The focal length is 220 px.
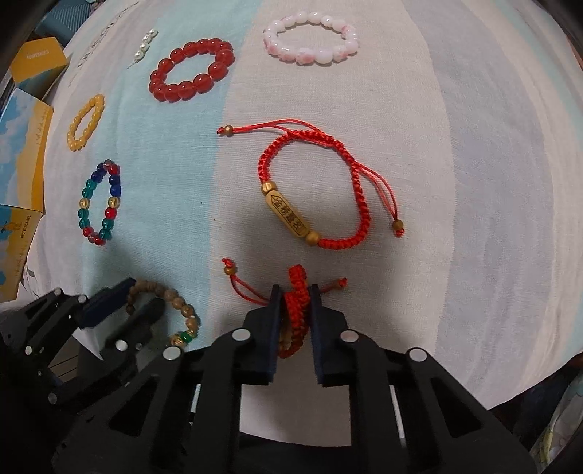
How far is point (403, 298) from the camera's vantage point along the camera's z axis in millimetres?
114

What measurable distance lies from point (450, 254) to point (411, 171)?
0.055m

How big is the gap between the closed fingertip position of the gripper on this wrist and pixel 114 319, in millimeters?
156

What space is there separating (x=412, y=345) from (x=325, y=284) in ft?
0.226

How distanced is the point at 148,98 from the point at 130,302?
0.164 m

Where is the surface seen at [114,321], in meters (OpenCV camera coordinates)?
(-0.153, 0.070, 0.132)

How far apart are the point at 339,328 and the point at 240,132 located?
118 mm

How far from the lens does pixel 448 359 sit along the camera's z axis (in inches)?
4.42

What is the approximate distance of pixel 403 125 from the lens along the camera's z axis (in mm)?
113

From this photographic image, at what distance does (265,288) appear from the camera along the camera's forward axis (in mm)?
120

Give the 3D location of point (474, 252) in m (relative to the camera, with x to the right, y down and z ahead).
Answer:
(0.114, 0.010, 0.111)

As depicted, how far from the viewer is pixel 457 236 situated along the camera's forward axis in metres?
0.112

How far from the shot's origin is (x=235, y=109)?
12.2 cm

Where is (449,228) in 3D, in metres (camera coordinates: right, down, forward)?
(0.091, -0.005, 0.112)

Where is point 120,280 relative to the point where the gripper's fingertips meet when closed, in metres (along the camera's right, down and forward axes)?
(-0.138, -0.004, 0.002)

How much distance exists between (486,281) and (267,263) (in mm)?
147

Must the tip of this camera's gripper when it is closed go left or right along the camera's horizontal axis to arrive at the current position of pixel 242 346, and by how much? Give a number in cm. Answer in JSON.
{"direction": "left", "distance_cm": 2.1}

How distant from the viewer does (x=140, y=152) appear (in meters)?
0.129

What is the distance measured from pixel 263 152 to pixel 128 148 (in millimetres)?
118

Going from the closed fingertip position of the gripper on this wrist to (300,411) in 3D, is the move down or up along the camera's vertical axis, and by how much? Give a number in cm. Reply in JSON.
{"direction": "down", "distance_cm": 8.0}

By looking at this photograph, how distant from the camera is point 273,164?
0.119 meters

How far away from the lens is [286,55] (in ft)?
0.377
